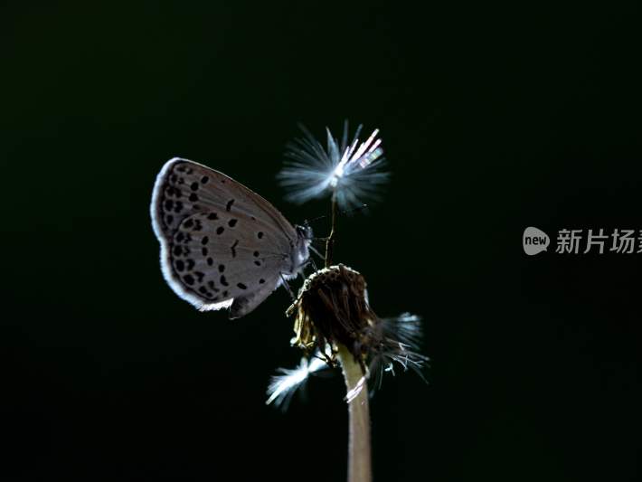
(1) What's the z-distance of the plant stalk @ (357, 420) from the camera? Give it in centimetres. Use a full sentence.
Solution: The distance between the camera and the plant stalk @ (357, 420) comes out to 9.0 centimeters.
(2) What's the z-distance of the white dandelion seed @ (334, 168) from the camera? Give it in centimetres. Use a full sentence.
Solution: The distance between the camera and the white dandelion seed @ (334, 168) comes out to 11.0 centimeters.
(3) What's the z-distance of the butterfly @ (221, 239) from the camera? Give it in centimetres. Use a full sentence.
Solution: The distance between the camera and the butterfly @ (221, 239) comes out to 10.6 centimeters.
